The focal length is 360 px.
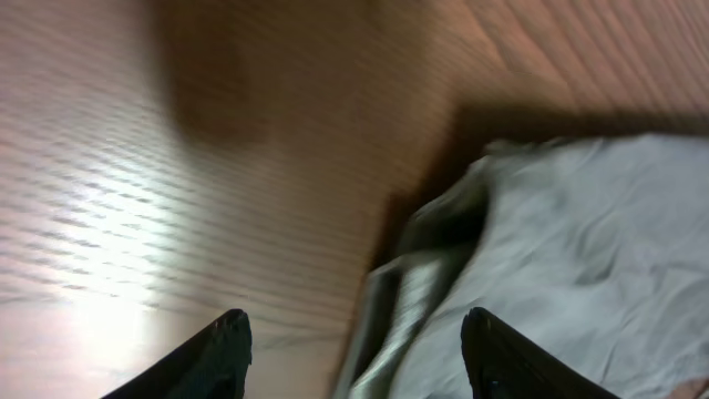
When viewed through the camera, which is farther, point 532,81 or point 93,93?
point 532,81

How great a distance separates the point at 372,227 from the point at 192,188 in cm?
9.5

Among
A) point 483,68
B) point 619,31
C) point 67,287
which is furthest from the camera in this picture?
point 619,31

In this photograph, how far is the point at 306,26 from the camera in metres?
0.15

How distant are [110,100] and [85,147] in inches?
0.82

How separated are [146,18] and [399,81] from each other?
4.26 inches

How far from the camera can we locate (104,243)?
15.0 cm

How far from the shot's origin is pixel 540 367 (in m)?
0.06

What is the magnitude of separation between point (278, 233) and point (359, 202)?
0.04m

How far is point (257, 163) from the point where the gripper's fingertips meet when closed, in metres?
0.10

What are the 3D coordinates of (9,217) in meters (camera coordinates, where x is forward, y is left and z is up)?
(0.134, 0.131, -0.006)

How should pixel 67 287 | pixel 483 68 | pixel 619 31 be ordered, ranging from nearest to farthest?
pixel 67 287 < pixel 483 68 < pixel 619 31

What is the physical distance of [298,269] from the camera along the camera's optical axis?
192 mm

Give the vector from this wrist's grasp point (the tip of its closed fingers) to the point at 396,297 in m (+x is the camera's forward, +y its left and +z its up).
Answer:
(0.121, -0.024, -0.025)

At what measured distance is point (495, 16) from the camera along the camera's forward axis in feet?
0.60

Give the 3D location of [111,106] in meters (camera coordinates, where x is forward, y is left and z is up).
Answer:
(0.134, 0.093, 0.035)

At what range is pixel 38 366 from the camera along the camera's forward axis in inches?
6.19

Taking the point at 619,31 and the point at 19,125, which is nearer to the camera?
the point at 19,125

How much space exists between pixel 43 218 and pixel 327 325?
0.14 m

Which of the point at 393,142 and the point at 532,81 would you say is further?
the point at 532,81

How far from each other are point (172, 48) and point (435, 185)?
0.15 meters

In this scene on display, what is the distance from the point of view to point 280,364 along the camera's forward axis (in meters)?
0.21

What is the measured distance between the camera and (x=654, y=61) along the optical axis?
245 mm

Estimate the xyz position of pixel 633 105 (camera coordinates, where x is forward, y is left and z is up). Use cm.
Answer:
(25.3, -19.7, 6.7)

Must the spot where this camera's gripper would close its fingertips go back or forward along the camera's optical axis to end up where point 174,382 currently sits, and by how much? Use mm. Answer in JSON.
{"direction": "back", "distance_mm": 37}

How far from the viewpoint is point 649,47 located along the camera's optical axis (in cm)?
23.8

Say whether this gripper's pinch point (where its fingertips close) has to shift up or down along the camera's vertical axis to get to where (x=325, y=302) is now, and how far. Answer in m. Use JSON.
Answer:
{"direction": "down", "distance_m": 0.025}
